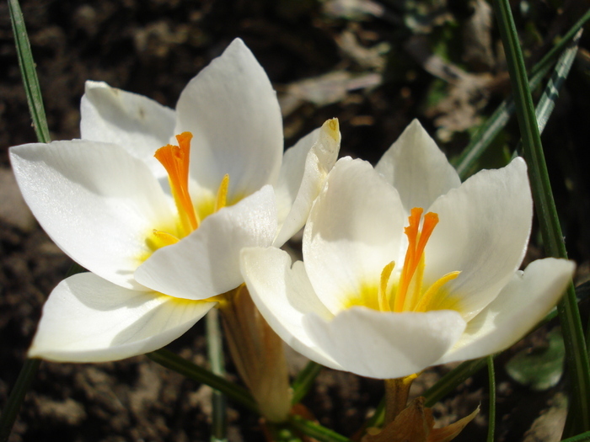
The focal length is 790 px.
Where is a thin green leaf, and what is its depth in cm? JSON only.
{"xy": [203, 377], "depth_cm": 14.6}
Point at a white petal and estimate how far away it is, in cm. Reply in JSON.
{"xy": [109, 322], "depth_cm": 12.9}
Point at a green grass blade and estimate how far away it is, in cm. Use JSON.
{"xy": [491, 130], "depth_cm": 15.2}
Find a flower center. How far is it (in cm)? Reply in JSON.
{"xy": [181, 189], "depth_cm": 14.4}
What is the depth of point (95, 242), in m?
0.138
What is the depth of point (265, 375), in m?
0.145
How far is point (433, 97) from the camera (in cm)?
20.3
